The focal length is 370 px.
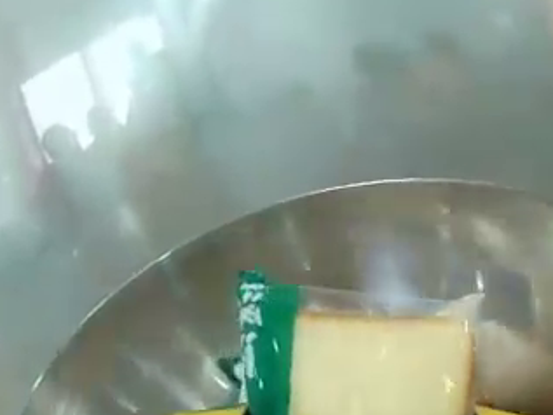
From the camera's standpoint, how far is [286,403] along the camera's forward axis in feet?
0.282

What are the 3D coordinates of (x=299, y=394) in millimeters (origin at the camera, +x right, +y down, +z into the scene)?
(4, 48, 86)

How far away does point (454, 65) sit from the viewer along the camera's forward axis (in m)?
0.249

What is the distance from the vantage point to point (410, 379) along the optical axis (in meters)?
0.083

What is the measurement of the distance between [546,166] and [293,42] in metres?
0.297

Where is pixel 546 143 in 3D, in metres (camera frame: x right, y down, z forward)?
(0.276, -0.077, 0.307)

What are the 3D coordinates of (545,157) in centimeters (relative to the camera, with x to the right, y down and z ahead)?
(27.7, -6.3, 31.2)

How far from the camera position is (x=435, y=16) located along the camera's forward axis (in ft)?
0.760

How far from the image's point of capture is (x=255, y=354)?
0.095m

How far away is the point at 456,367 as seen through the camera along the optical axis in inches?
3.23

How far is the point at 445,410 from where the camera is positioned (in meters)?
0.076

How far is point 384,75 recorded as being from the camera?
243 mm

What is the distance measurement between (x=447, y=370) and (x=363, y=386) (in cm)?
2.3

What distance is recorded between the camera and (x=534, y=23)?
0.840 feet
